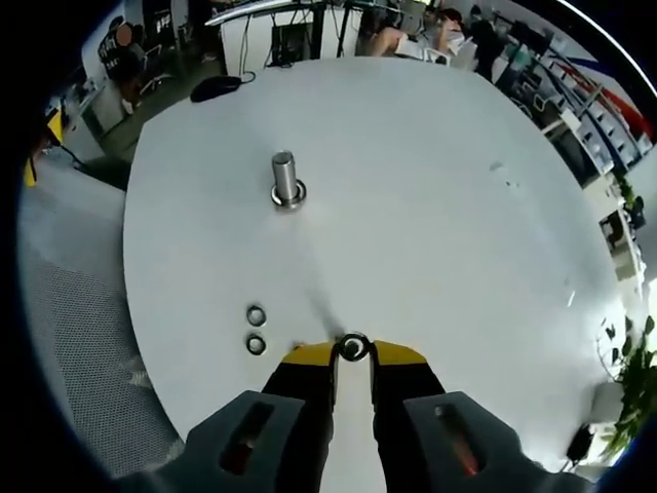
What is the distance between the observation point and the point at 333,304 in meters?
0.190

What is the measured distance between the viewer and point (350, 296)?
0.638 feet

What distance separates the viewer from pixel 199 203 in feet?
0.681

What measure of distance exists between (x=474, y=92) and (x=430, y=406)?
2.479 ft

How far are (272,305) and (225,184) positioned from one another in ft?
0.499

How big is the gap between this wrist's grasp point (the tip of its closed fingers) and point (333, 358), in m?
0.045

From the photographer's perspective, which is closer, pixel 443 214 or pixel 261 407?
pixel 261 407

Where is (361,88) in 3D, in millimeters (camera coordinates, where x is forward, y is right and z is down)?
(331, 33, -301)

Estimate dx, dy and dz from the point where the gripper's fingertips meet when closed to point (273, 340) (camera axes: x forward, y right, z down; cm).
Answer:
(4.3, -7.3, 2.6)

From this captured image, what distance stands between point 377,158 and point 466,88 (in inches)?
20.60

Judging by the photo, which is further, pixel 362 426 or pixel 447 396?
pixel 362 426

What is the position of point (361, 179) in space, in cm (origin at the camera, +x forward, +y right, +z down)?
(24.4, 2.1, -8.0)

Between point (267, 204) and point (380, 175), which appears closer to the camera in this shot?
point (267, 204)

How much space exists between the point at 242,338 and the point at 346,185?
0.191 m

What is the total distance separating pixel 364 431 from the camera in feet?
0.485

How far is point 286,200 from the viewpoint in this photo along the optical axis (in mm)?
202

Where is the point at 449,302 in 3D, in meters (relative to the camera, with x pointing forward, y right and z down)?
(0.204, 0.110, 0.057)

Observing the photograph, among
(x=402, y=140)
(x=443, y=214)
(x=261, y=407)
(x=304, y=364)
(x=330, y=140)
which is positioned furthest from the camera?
(x=402, y=140)

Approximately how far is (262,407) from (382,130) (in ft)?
1.093

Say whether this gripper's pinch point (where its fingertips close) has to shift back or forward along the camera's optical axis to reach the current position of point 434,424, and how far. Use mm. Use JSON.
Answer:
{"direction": "back", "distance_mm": 84}

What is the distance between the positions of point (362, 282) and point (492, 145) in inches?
15.68

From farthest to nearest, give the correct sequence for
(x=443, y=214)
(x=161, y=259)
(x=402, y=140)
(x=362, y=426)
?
(x=402, y=140) → (x=443, y=214) → (x=161, y=259) → (x=362, y=426)

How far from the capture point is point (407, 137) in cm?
28.8

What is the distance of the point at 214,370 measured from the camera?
0.495 feet

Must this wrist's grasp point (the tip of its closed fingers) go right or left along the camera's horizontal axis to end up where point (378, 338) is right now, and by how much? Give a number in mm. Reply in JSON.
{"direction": "right", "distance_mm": 19}

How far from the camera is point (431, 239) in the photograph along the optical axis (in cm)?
22.7

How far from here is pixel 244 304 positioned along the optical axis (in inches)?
7.03
